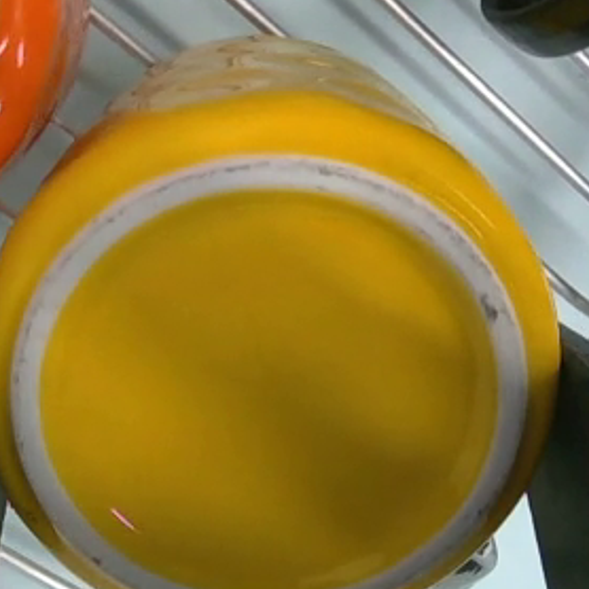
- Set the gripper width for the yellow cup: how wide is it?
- 7.8 cm
